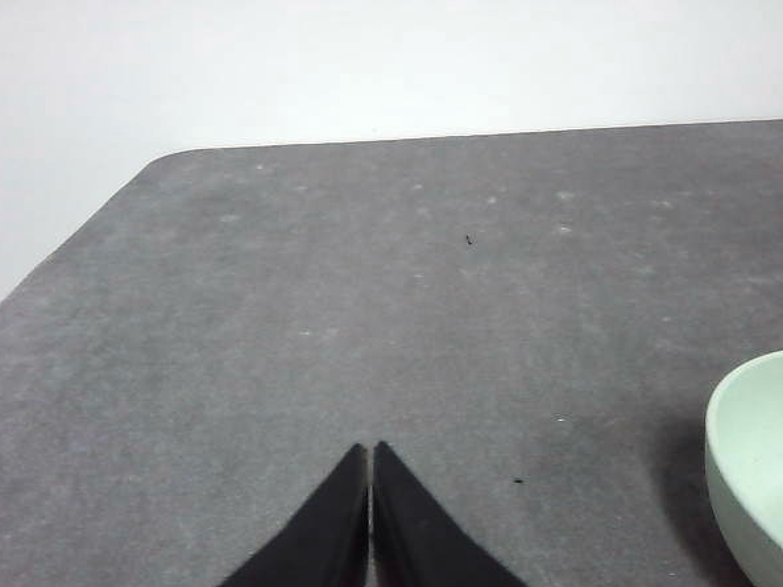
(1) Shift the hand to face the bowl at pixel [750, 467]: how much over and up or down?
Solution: 15.4 centimeters right / 7.2 centimeters down
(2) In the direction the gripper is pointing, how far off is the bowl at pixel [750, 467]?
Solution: 10.3 centimeters
